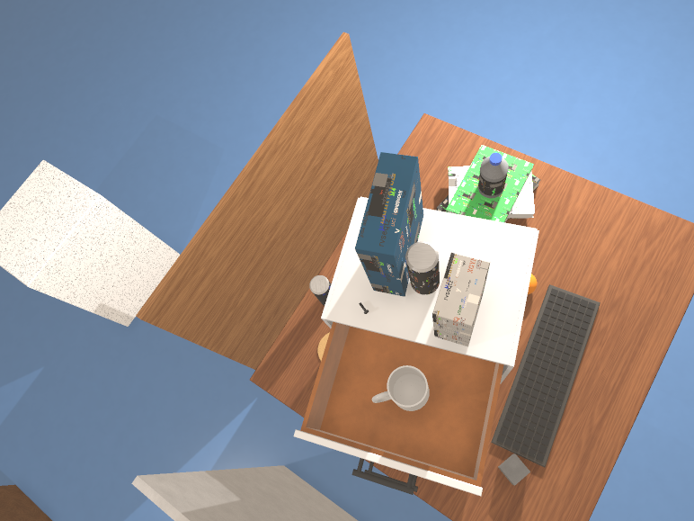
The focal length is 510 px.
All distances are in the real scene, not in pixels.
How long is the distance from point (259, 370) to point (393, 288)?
66.4 centimetres

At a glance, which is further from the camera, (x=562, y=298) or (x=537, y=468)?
(x=562, y=298)

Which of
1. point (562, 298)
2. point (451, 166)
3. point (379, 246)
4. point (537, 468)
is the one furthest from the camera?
point (451, 166)

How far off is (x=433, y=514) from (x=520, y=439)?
39.03 inches

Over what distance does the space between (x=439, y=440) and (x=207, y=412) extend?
162.2 centimetres

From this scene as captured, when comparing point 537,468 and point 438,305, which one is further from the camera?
point 537,468

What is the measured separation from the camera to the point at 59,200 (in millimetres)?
2068

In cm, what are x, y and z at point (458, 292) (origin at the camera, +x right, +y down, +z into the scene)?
(16.6, 4.8, 77.0)

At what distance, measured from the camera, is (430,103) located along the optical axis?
271.3 cm

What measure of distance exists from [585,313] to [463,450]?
0.559 metres

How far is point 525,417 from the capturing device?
125.2cm

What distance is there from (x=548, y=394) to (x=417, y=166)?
2.494 ft

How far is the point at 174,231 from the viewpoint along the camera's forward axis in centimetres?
272.0

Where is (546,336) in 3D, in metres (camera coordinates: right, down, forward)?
(0.507, 0.194, 1.309)

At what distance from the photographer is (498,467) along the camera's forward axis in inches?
48.49

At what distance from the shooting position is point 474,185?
1.426 m

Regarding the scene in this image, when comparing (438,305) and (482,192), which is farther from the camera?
(482,192)

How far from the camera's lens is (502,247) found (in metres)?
0.946

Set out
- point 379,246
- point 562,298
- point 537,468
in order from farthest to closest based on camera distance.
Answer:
1. point 562,298
2. point 537,468
3. point 379,246

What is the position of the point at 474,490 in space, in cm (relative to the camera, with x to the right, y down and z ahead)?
(20.4, 36.8, 82.5)

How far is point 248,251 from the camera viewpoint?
1599 millimetres

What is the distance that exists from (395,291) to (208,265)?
0.703m

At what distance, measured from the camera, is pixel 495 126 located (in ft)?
8.511
